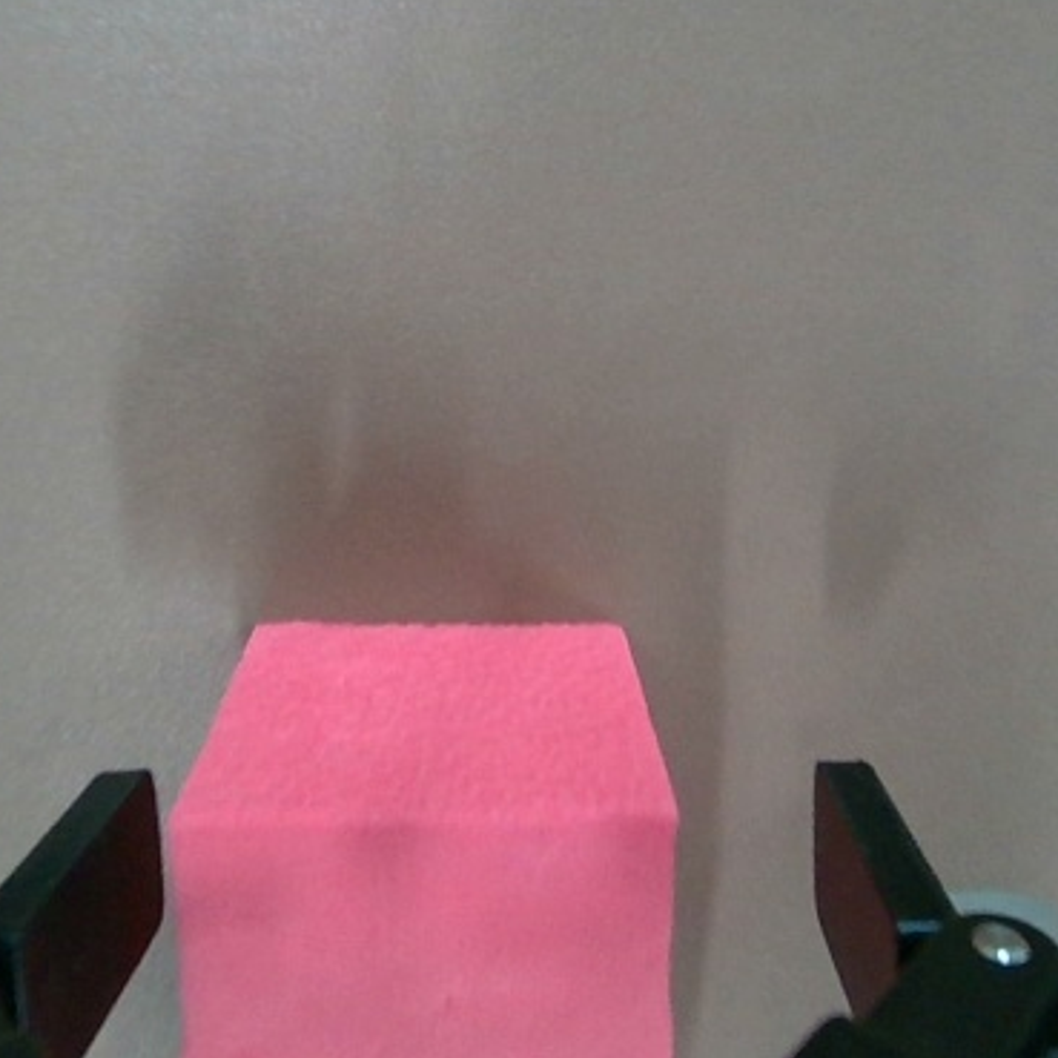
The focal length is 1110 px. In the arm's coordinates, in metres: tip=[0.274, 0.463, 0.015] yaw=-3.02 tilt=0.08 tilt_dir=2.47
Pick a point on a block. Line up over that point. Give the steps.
Block: at (417, 838)
Where the gripper would land: (487, 783)
Error right in the image ≈ -0.008 m
Error up in the image ≈ 0.017 m (as if seen from straight overhead; perspective puts the point's pixel below the landing spot)
Image right, in the arm's axes = (cos(yaw), sin(yaw)) = (cos(-3.02), sin(-3.02)) = (-0.993, -0.121)
Image up, in the arm's axes = (-sin(yaw), cos(yaw)) = (0.121, -0.993)
Move = error right × image right + error up × image up = -0.008 × (-0.993, -0.121) + 0.017 × (0.121, -0.993) = (0.010, -0.016) m
Goal = tip + move = (0.274, 0.463) + (0.010, -0.016) = (0.284, 0.447) m
Distance to move = √(0.010² + (-0.016)²) = 0.019 m
Lined up to begin with (within 0.02 m)? 0.019 < 0.02, so yes
